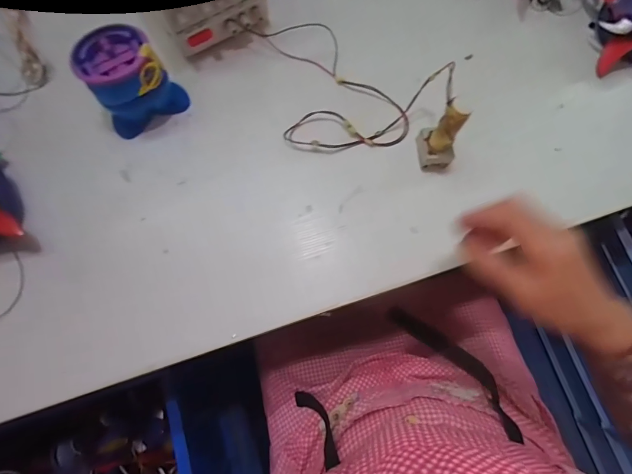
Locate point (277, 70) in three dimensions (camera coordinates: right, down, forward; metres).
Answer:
(-0.051, -0.218, 0.437)

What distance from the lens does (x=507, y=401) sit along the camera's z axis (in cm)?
44.2

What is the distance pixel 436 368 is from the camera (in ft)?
1.611

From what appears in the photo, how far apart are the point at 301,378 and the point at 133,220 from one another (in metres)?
0.315

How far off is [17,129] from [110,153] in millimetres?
112

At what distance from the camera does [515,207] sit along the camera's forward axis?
0.888ft

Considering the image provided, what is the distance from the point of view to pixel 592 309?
0.787 feet

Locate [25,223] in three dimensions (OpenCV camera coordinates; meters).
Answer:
(-0.322, -0.015, 0.371)

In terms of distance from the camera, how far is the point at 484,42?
1.455 feet

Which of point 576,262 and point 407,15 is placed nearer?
point 576,262

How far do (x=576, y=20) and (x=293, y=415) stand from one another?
667mm

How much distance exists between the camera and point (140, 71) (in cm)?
35.1

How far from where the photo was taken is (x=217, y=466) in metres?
0.580

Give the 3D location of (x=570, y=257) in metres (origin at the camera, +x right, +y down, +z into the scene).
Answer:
(0.189, 0.015, 0.249)

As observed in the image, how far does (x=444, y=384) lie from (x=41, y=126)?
0.601 metres

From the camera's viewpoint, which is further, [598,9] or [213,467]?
[213,467]

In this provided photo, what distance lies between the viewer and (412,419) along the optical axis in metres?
0.366

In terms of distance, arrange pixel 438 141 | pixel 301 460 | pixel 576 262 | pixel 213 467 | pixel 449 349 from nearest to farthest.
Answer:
pixel 576 262 → pixel 438 141 → pixel 301 460 → pixel 449 349 → pixel 213 467

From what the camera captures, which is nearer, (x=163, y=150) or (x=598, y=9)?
(x=163, y=150)

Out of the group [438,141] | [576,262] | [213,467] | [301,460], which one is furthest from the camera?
[213,467]

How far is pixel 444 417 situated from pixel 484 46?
465 millimetres

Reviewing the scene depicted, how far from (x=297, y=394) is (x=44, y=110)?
1.614ft

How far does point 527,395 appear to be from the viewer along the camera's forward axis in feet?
1.508
